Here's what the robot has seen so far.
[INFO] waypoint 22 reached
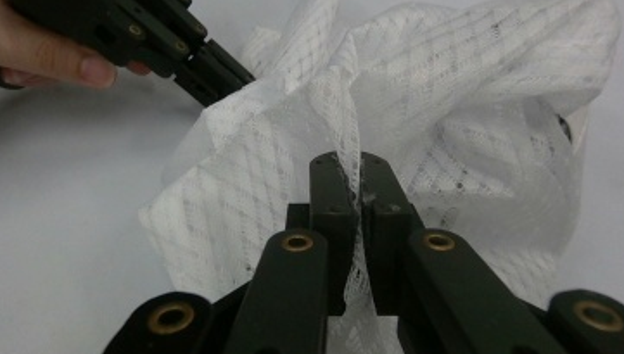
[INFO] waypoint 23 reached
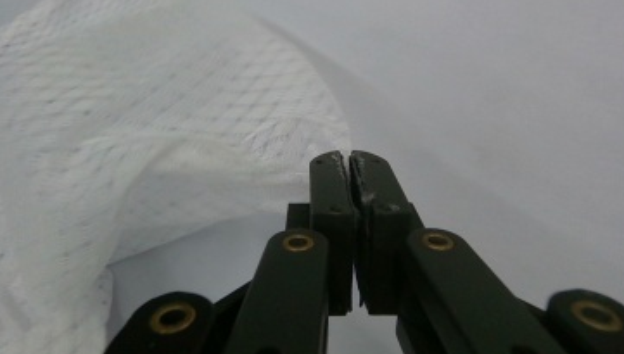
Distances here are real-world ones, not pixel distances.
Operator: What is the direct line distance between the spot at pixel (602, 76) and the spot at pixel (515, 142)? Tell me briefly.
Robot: I get 5.2cm.
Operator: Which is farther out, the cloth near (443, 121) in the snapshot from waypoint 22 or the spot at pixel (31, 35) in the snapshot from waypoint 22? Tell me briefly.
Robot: the spot at pixel (31, 35) in the snapshot from waypoint 22
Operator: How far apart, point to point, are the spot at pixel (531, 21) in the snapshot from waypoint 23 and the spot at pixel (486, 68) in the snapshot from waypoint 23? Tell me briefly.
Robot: About 3.7cm apart.
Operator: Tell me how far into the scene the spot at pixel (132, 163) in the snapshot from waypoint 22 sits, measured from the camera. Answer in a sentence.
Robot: The camera is 21.7cm from the spot at pixel (132, 163) in the snapshot from waypoint 22.
